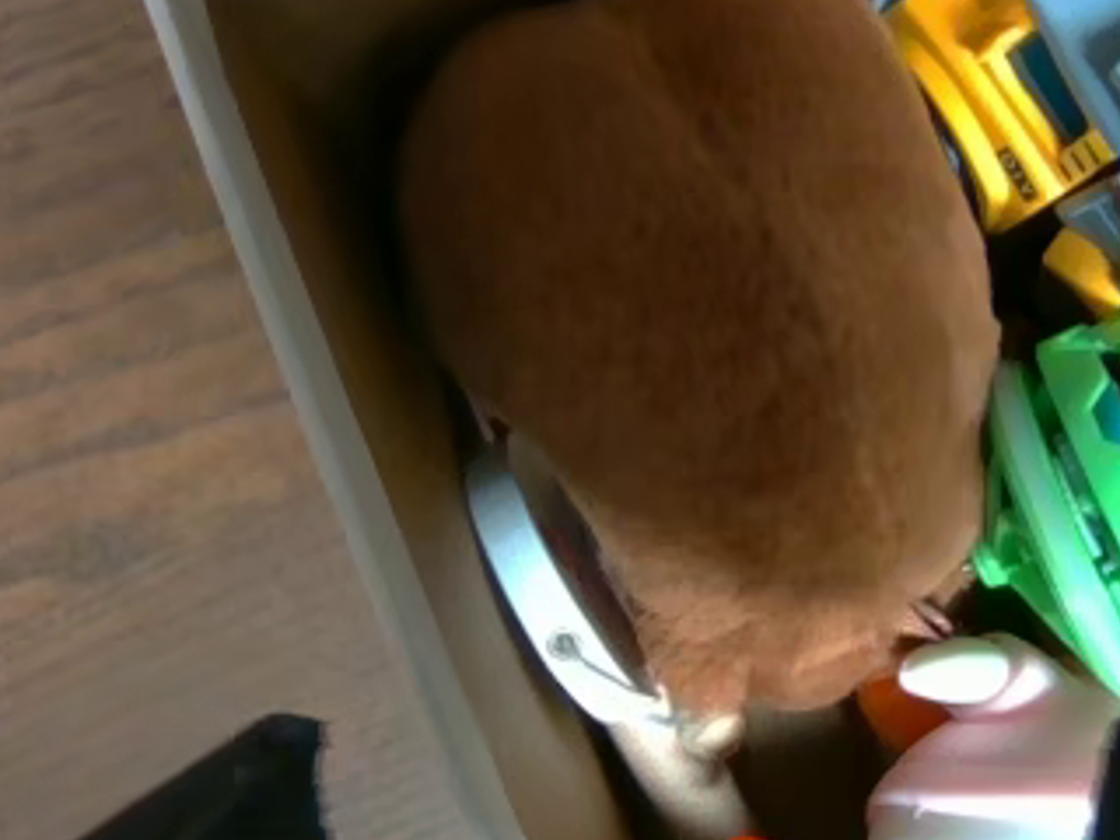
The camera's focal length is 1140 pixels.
What would a ruler say the brown plush toy at (694,246) is, lengthwise?
Approximately 10.1 cm.
What's the actual width across the brown plush toy at (694,246)?
Approximately 6.5 cm.
How far from the camera would you say the brown plush toy at (694,246) is?
Approximately 13.1 cm.
